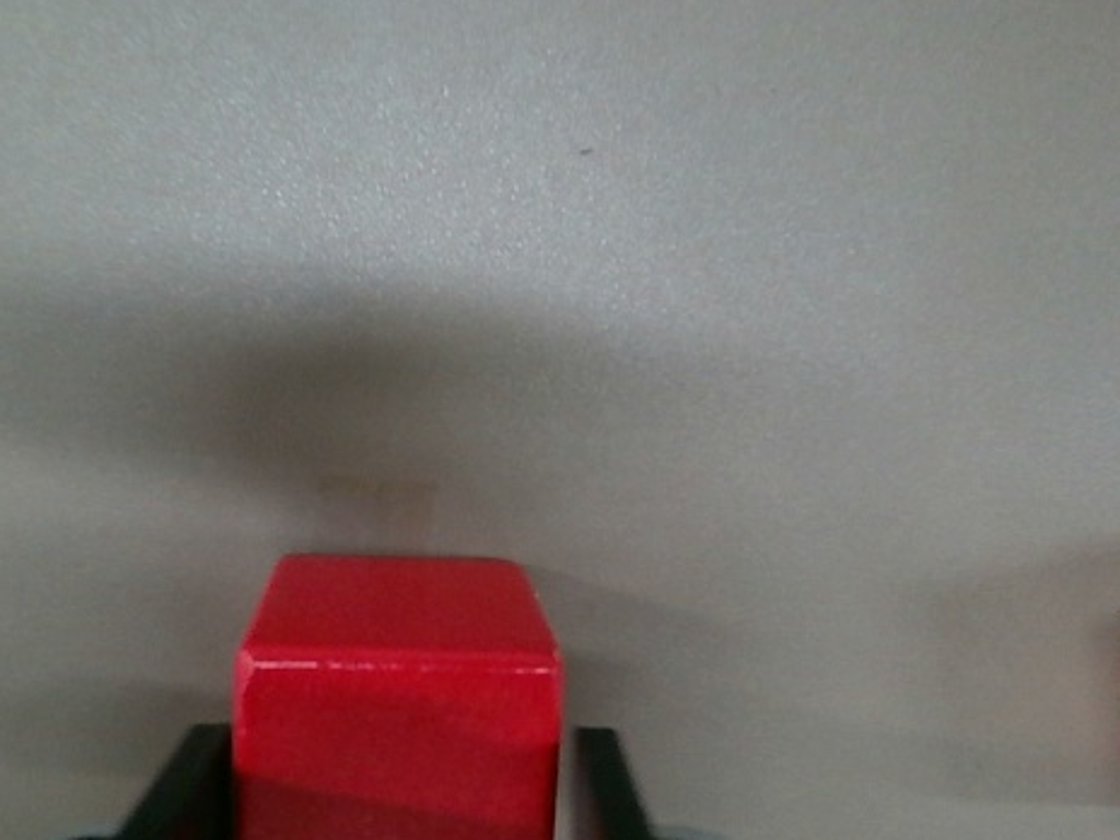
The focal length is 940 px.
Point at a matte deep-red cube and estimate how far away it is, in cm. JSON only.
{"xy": [397, 681], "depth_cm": 14.2}
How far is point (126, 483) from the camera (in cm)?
18.6
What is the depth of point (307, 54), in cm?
17.6
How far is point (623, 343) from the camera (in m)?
0.190
